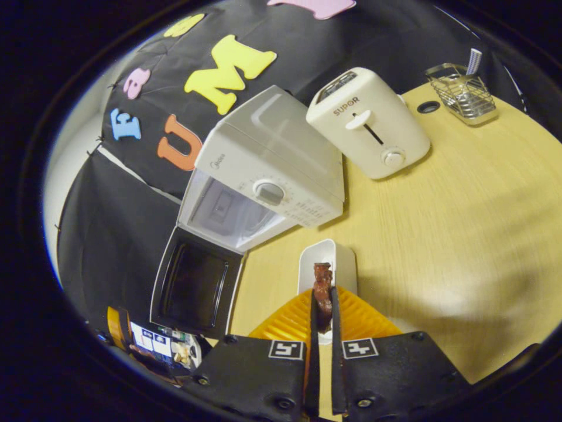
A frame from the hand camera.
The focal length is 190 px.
Operator: From the camera, how far is the microwave at (273,159)? A rough figure will do. Say it as you would aloud.
Robot: Twenty-three centimetres.
Operator: If you measured straight from the white dish at (326,255) to the cream toaster at (367,123) with a ruler, what would you get? A rough figure will do. Say it as you would aloud.
Robot: Twenty-one centimetres.
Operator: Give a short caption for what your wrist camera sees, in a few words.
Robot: Gripper near kitchen appliances on a table
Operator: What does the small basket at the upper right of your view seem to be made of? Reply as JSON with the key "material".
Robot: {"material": "metal wire"}
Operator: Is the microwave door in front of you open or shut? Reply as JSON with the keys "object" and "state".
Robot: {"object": "microwave door", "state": "open"}
